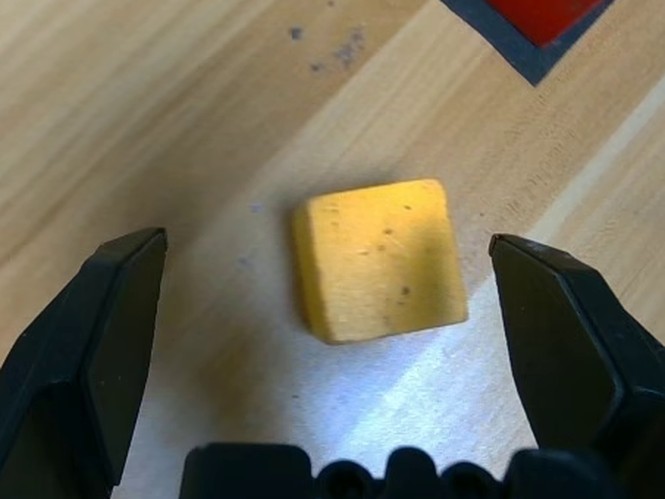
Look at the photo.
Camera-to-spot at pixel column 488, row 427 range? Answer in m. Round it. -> 0.19 meters
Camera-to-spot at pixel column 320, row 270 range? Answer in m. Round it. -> 0.15 meters
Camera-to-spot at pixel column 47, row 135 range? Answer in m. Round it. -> 0.18 meters
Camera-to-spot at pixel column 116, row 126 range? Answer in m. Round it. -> 0.19 meters
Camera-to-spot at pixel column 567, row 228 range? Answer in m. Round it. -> 0.20 meters
